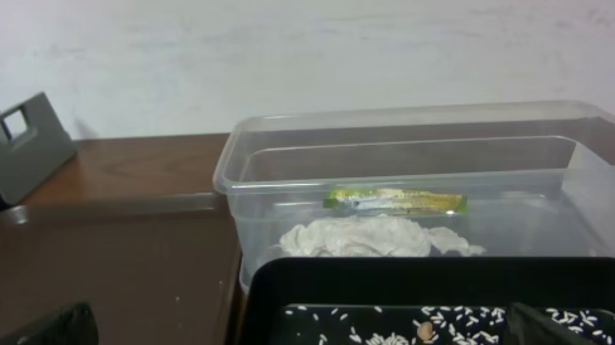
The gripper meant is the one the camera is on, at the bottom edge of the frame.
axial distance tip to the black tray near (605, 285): 6 inches.
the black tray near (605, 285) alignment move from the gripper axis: 9 inches right, 4 inches down.
